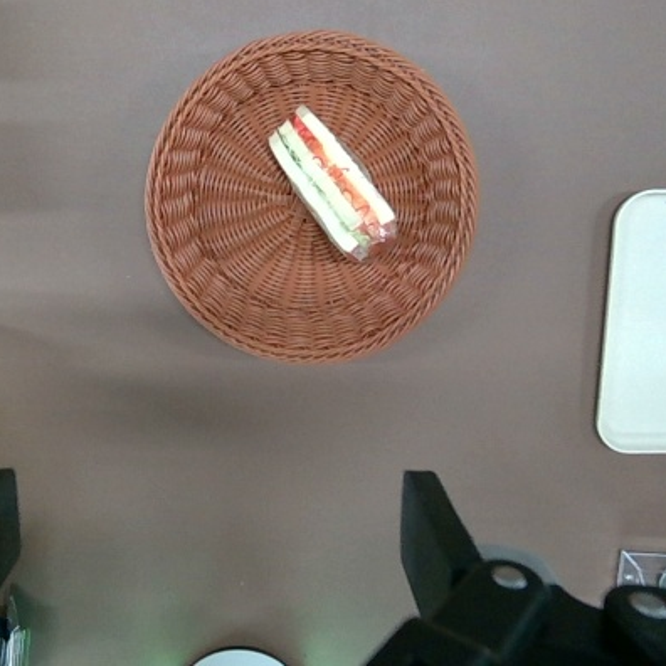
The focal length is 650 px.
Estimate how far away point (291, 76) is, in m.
0.588
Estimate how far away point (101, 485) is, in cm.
69.5
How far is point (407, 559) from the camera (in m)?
0.140
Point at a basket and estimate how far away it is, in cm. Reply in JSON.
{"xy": [243, 253], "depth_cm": 62.9}
